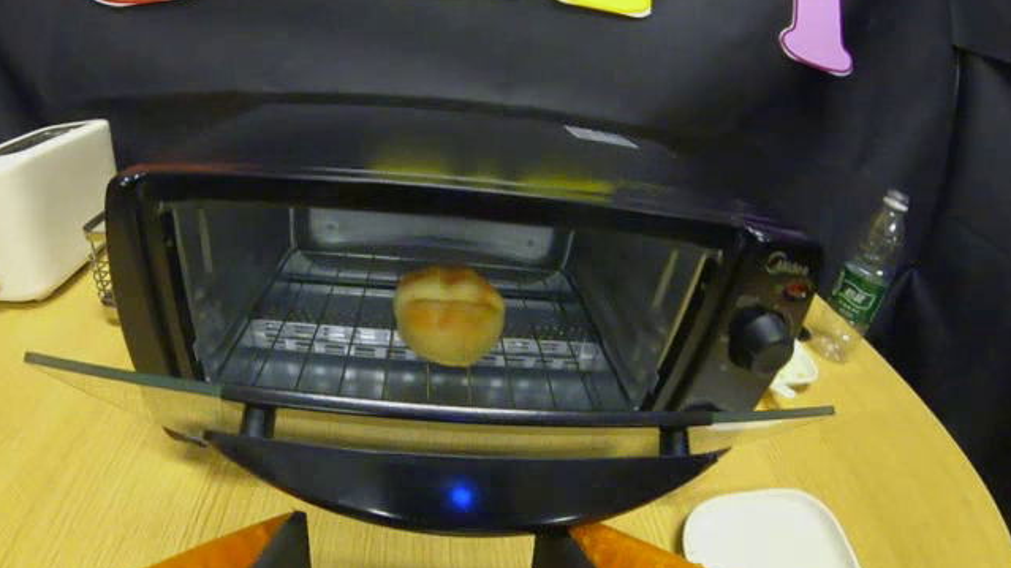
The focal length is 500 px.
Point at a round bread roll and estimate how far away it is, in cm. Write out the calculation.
Position in the image: (450, 314)
Endpoints: (395, 314), (504, 320)
Size in the image = √((504 − 395)² + (320 − 314)²) = 109 px
Physical size ≈ 5.9 cm
Distance from the camera = focal length × physical size / size in the image = 500 × 5.9 / 109 = 27.1 cm
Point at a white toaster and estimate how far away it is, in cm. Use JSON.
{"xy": [26, 206], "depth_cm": 32.7}
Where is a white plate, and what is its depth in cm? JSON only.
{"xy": [772, 543], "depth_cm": 21.5}
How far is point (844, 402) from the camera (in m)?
0.337
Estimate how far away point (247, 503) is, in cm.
24.3
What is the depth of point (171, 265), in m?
0.201
